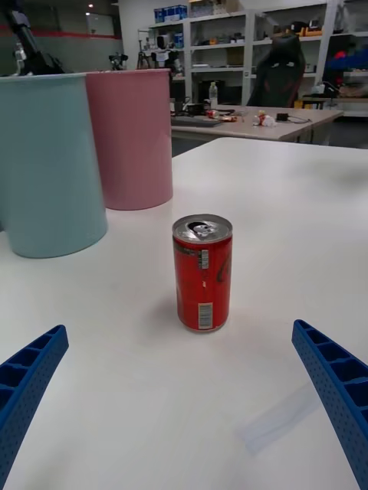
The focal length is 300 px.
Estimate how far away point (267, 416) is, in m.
0.215
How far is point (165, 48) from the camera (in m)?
5.643
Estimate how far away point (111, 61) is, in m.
6.981
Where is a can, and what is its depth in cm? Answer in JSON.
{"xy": [201, 272], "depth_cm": 25.2}
